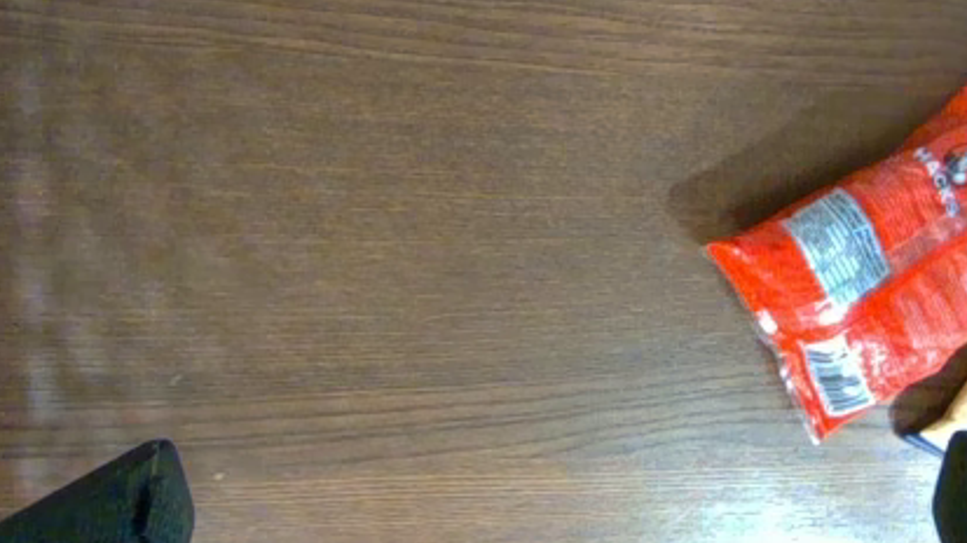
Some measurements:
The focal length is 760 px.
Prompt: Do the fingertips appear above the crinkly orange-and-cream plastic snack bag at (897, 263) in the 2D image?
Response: no

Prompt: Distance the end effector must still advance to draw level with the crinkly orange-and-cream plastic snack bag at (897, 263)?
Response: 205 millimetres

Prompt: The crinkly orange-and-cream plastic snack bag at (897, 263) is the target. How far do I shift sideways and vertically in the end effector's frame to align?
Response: 138 millimetres right; 88 millimetres down

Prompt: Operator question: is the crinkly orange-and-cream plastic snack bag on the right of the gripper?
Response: yes

